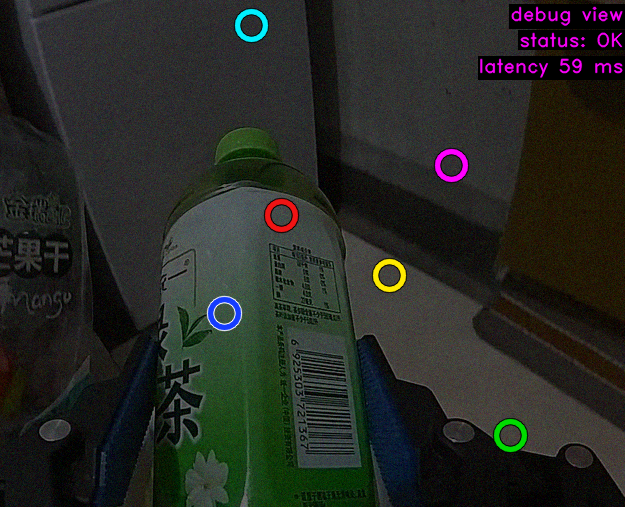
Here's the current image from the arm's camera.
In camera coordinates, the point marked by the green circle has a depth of 0.580 meters.
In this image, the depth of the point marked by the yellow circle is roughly 0.889 meters.
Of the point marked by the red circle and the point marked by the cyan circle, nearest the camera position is the point marked by the red circle.
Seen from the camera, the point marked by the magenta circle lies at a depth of 0.790 meters.
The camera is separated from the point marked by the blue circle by 0.106 meters.
